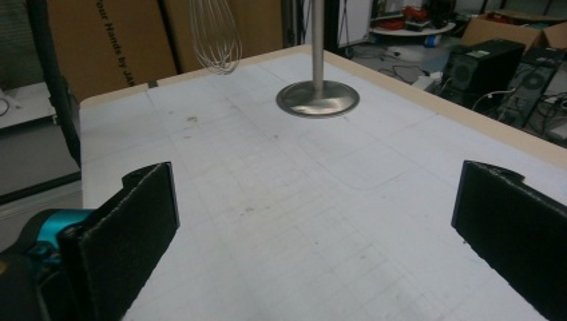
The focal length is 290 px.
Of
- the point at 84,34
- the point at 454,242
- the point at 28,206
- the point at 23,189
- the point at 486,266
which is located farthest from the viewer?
the point at 84,34

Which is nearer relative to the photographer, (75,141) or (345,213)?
(345,213)

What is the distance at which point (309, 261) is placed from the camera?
0.862ft

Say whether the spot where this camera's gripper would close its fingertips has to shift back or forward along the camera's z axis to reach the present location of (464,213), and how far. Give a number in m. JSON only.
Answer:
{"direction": "back", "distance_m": 0.025}

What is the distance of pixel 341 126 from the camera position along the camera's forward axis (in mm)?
440

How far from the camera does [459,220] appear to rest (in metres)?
0.090

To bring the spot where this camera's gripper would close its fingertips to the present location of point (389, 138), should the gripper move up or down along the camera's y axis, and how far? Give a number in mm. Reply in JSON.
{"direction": "up", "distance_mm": 40}

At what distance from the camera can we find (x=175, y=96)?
0.558 m

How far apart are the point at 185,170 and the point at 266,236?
156 mm

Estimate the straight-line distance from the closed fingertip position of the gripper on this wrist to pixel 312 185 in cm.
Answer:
23.2

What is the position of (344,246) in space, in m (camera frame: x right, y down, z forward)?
(0.058, 0.080, 0.272)

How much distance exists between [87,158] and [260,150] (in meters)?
0.250

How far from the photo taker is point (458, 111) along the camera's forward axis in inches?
17.83

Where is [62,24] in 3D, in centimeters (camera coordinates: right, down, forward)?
(-121.4, -75.1, 158.6)

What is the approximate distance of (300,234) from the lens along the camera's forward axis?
0.940ft

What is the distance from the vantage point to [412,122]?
1.437ft

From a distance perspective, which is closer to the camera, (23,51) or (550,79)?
(550,79)

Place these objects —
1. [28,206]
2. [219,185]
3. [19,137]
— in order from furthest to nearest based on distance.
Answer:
[19,137] → [28,206] → [219,185]

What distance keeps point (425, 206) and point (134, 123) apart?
453 millimetres

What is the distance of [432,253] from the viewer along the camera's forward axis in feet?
0.853

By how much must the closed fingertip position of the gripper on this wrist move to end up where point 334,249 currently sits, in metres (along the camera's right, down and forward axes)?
(0.040, 0.074, 0.159)

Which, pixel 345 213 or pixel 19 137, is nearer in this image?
pixel 345 213

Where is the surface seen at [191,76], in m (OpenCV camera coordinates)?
(-0.200, -0.186, 0.638)

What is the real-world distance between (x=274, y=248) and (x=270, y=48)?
2.181m

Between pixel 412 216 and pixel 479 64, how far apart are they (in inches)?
60.72

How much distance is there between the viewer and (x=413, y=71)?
222.8 centimetres

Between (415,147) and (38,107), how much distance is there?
247.2 cm
